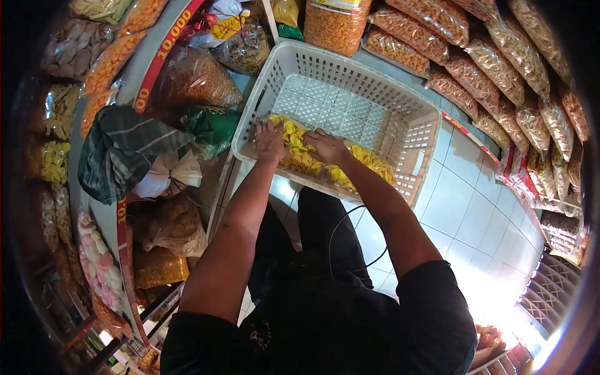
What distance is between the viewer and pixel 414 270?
242 mm

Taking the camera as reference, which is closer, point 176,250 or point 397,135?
point 176,250

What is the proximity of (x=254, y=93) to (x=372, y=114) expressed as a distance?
18.80 inches

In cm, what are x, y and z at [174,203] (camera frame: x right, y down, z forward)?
(-44.6, 6.8, 56.8)

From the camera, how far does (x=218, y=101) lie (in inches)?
21.13

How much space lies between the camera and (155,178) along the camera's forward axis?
0.386 meters

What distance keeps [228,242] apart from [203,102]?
16.92 inches

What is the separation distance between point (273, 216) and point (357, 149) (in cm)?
41.6

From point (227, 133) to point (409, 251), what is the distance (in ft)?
1.681

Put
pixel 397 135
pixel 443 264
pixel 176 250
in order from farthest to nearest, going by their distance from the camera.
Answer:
pixel 397 135 → pixel 176 250 → pixel 443 264

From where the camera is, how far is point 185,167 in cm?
42.4

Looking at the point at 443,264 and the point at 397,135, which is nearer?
the point at 443,264

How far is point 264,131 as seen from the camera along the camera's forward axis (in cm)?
55.4

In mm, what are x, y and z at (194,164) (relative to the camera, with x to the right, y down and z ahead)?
(-274, -50, 438)

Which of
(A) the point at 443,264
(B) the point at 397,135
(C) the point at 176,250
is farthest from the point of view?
(B) the point at 397,135

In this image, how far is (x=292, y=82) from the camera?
719 mm

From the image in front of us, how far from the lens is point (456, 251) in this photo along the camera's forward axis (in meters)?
0.796

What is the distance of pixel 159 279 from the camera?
0.524 m

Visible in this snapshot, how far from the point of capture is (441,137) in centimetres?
73.6

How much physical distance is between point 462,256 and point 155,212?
4.998 feet

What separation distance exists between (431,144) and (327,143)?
0.351 metres

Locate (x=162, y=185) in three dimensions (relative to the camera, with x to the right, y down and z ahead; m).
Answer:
(-0.369, 0.003, 0.415)
